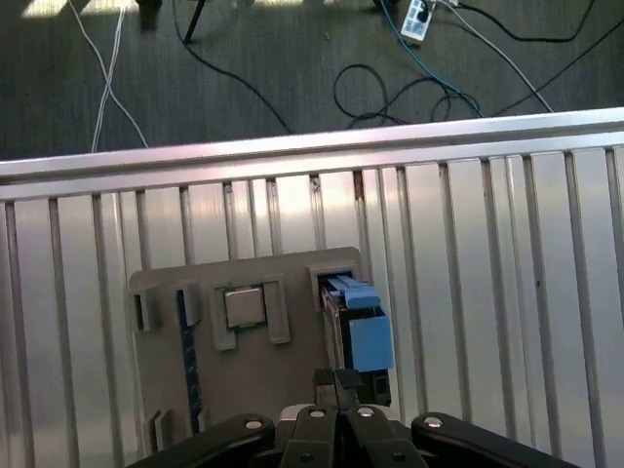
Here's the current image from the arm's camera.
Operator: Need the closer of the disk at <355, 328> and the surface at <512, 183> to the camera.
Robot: the disk at <355, 328>
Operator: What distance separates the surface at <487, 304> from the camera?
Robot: ~35.7 cm
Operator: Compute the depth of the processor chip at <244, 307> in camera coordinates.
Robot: ~33.3 cm
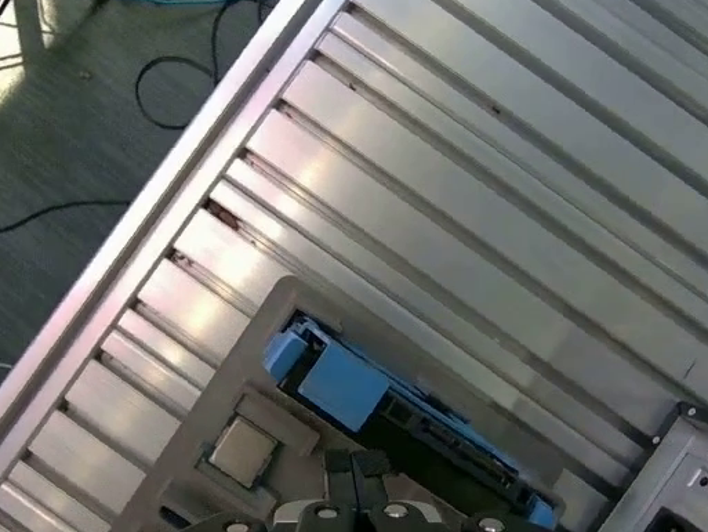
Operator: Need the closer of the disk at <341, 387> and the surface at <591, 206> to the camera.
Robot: the disk at <341, 387>
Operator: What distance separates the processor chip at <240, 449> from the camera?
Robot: ~32.9 cm
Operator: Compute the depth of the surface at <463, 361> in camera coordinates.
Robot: ~36.0 cm
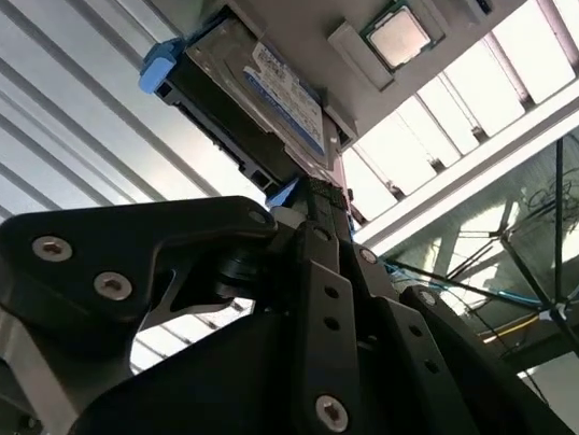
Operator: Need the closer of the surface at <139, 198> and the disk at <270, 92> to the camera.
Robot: the disk at <270, 92>
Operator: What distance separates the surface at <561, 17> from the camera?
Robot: ~29.8 cm
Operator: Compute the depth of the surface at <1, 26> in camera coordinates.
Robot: ~30.9 cm
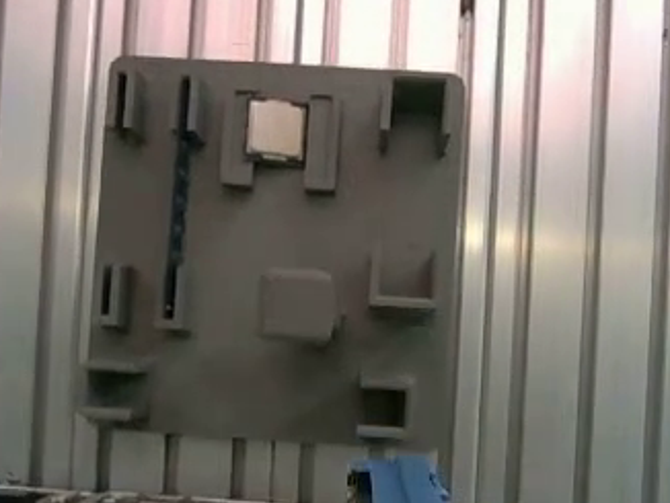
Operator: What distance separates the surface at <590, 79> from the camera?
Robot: ~49.1 cm
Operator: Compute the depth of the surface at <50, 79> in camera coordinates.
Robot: ~50.6 cm
